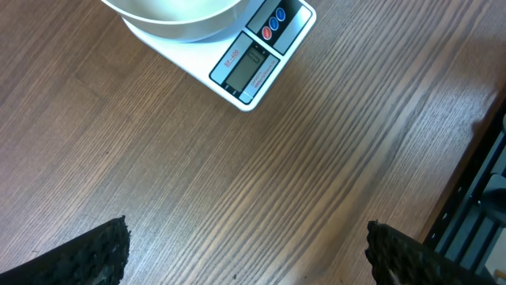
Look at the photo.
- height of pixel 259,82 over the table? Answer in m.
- 0.016 meters
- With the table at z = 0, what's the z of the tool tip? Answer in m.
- 0.200 meters
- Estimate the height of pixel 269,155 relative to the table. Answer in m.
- 0.000 meters
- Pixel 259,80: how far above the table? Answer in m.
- 0.017 meters
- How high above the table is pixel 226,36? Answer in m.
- 0.023 meters
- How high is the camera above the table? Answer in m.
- 0.298 meters
